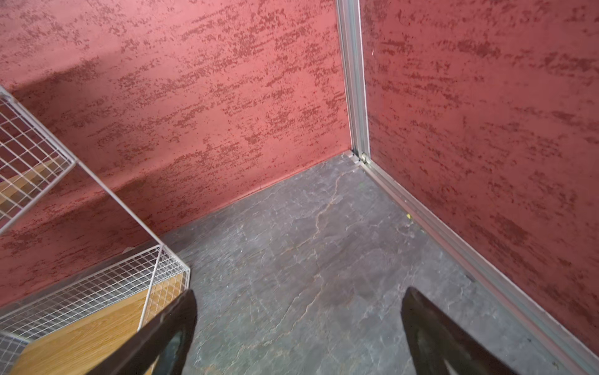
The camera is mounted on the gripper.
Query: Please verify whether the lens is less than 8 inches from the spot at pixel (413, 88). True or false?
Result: False
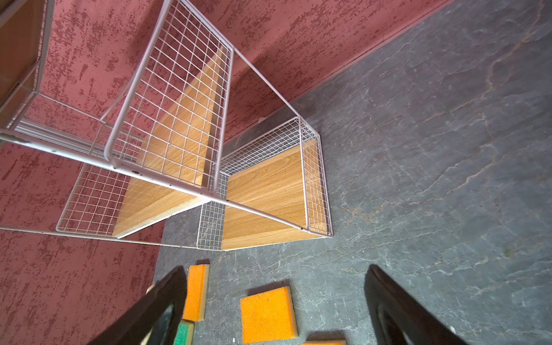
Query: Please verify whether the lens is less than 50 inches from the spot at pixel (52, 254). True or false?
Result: True
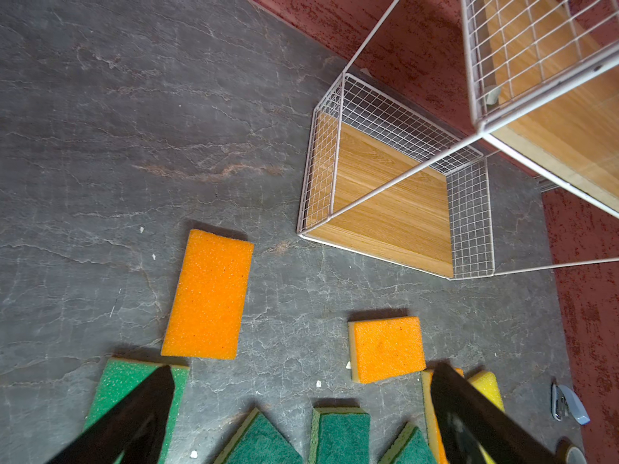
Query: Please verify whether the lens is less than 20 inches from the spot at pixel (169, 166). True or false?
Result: True
